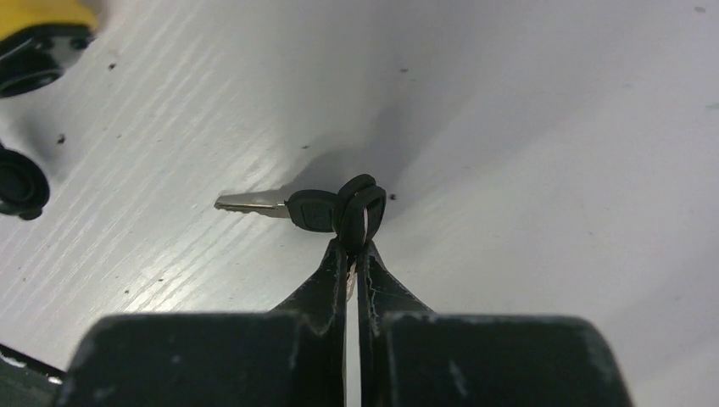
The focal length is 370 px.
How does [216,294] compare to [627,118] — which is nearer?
[627,118]

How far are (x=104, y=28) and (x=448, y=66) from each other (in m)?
0.115

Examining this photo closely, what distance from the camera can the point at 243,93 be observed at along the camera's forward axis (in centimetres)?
13.0

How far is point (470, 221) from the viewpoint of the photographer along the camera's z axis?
0.163 metres

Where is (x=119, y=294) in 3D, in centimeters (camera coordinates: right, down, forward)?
(-10.8, 4.1, 16.4)

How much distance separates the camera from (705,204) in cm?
17.0

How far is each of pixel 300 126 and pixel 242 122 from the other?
0.021 m

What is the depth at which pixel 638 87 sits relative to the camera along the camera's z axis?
14.1cm

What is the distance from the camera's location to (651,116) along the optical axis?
14.7 cm

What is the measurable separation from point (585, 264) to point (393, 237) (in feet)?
0.327

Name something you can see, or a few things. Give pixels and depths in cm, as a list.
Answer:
- key (360, 209): 13.3 cm
- yellow padlock (39, 21): 9.4 cm

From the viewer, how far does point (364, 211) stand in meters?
0.135

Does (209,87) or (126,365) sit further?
(209,87)

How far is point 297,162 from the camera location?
0.470 feet

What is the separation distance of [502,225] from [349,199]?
0.245 feet

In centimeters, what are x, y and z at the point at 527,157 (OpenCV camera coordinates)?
(7.0, -2.0, 15.1)

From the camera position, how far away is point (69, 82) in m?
0.123

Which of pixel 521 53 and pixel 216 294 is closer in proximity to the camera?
pixel 521 53
